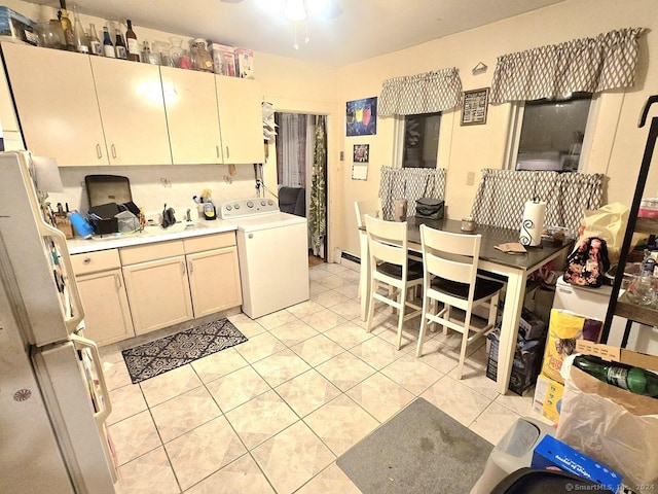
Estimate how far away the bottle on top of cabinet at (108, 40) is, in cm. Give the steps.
Opposite edges: (106, 26), (109, 57)
Actual size ~ 23.7 cm
Size in pixels = sqrt((109 - 106)**2 + (57 - 26)**2) = 31 px
Focal length ~ 310 px
Depth = focal length * actual size / size in pixels = 310 * 23.7 / 31 = 237.0 cm
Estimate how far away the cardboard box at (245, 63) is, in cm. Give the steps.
Opposite edges: (243, 49), (245, 78)
Actual size ~ 28.6 cm
Size in pixels = sqrt((245 - 243)**2 + (78 - 49)**2) = 29 px
Depth = focal length * actual size / size in pixels = 310 * 28.6 / 29 = 305.7 cm
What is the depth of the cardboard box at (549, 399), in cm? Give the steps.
Opposite edges: (540, 374), (556, 424)
Actual size ~ 30.3 cm
Size in pixels = sqrt((556 - 540)**2 + (424 - 374)**2) = 52 px
Depth = focal length * actual size / size in pixels = 310 * 30.3 / 52 = 180.6 cm
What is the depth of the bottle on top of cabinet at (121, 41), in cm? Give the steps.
Opposite edges: (118, 28), (122, 59)
Actual size ~ 23.7 cm
Size in pixels = sqrt((122 - 118)**2 + (59 - 28)**2) = 31 px
Depth = focal length * actual size / size in pixels = 310 * 23.7 / 31 = 237.0 cm
